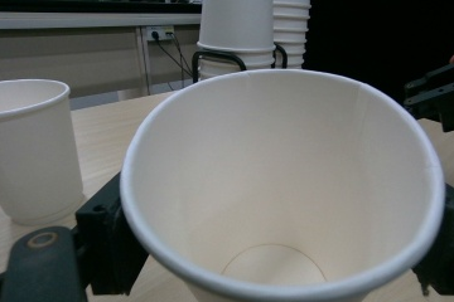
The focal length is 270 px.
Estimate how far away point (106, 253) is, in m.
0.067
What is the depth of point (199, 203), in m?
0.105
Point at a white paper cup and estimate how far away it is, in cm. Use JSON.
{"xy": [28, 164], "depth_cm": 20.7}
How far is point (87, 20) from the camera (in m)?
1.362
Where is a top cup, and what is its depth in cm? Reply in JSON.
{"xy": [236, 22], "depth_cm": 27.0}
